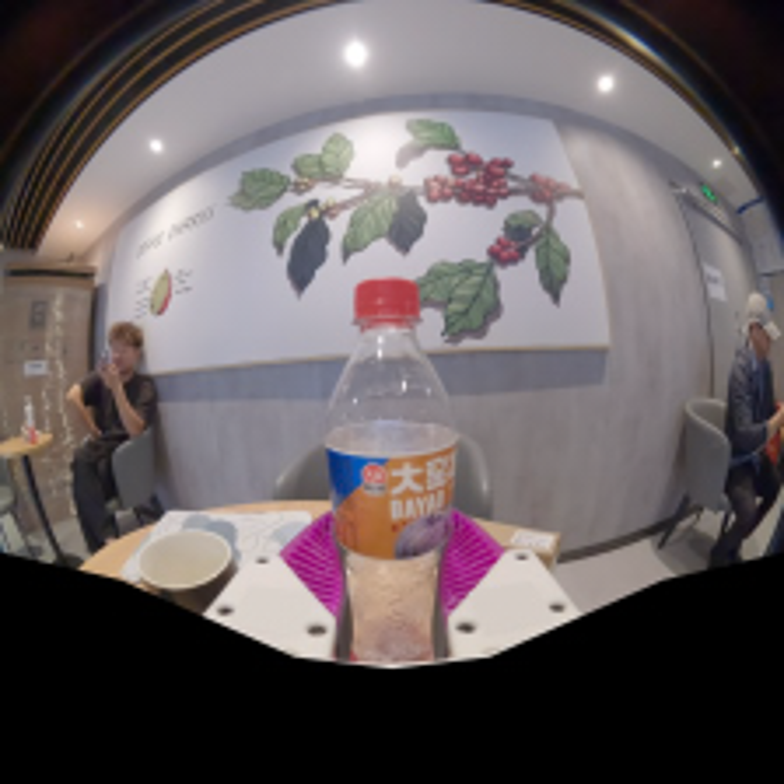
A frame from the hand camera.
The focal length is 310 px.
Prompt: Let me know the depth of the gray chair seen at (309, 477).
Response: The gray chair seen at (309, 477) sits about 92.7 centimetres away.

